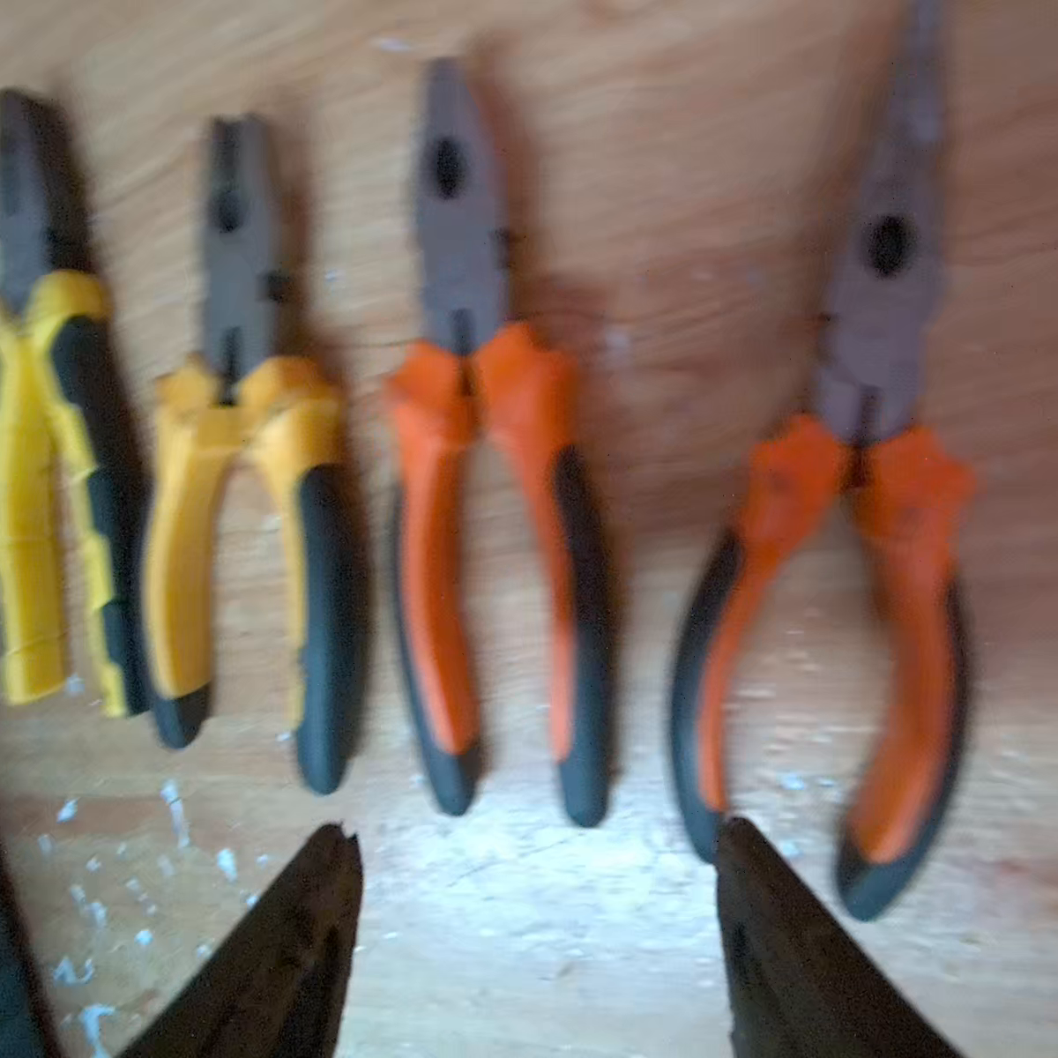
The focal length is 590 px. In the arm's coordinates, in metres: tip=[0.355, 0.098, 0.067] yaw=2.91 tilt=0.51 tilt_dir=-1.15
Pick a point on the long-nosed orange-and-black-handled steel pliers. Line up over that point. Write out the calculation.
Long-nosed orange-and-black-handled steel pliers: at (853, 446)
Spot straight below the gripper: (592, 749)
Gap right in the image ≈ 0.050 m
Gap up in the image ≈ 0.063 m
Image right, in the arm's axes = (cos(yaw), sin(yaw)) = (cos(2.91), sin(2.91)) = (-0.973, 0.230)
Image up, in the arm's axes = (-sin(yaw), cos(yaw)) = (-0.230, -0.973)
Move = gap right * image right + gap up * image up = 0.050 * (-0.973, 0.230) + 0.063 * (-0.230, -0.973) = (-0.063, -0.050) m
New position = tip + move = (0.355, 0.098) + (-0.063, -0.050) = (0.292, 0.048) m
Length of the move = sqrt((-0.063)^2 + (-0.050)^2) = 0.080 m
Lined up before the move (within 0.02 m)? 0.080 >= 0.02, so no
